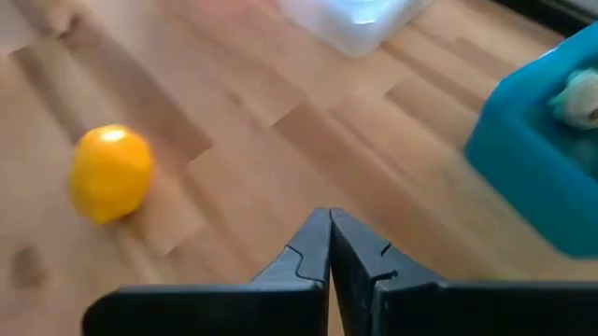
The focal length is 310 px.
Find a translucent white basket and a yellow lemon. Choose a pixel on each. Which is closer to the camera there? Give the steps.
Translucent white basket: at (353, 23), depth ≈ 23.7 cm
Yellow lemon: at (110, 174), depth ≈ 19.1 cm
Comparison: 19.1 < 23.7
Answer: yellow lemon
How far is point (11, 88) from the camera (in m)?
0.280
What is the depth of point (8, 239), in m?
0.216
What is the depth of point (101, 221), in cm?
19.6
